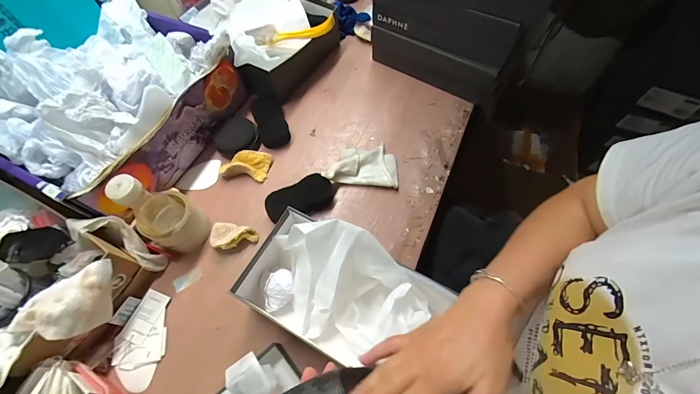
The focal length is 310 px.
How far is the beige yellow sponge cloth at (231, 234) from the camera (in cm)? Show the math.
Edge pixels: (209, 234), (258, 239)
True size ≈ 9.0 cm
Size in the image = √((258 - 209)² + (239 - 234)²) = 49 px
Depth = focal length · true size / size in the image = 310 · 9.0 / 49 = 56.9 cm
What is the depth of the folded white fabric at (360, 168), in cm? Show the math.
Edge pixels: (322, 173), (398, 179)
True size ≈ 15.4 cm
Size in the image = √((398 - 322)² + (179 - 173)²) = 76 px
Depth = focal length · true size / size in the image = 310 · 15.4 / 76 = 62.8 cm
